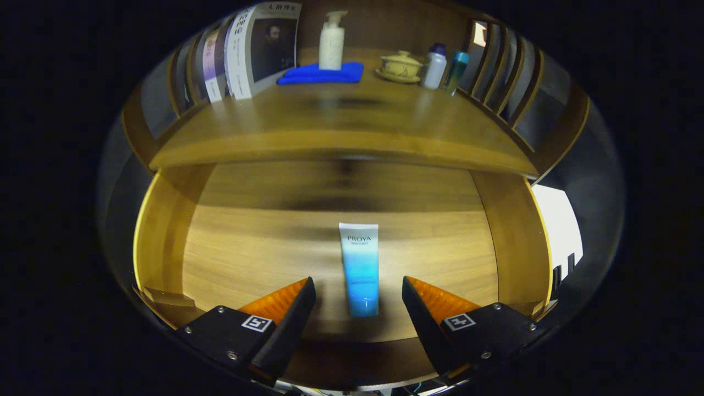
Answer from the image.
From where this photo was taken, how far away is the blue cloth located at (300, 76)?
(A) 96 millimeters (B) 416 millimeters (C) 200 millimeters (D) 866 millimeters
C

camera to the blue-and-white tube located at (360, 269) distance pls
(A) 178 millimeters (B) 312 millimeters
A

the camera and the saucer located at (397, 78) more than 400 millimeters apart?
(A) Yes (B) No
B

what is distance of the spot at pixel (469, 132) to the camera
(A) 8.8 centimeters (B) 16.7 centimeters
B

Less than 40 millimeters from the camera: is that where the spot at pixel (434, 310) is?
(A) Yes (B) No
B

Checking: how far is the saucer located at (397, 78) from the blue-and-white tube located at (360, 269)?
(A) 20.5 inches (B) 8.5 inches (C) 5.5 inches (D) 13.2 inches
D

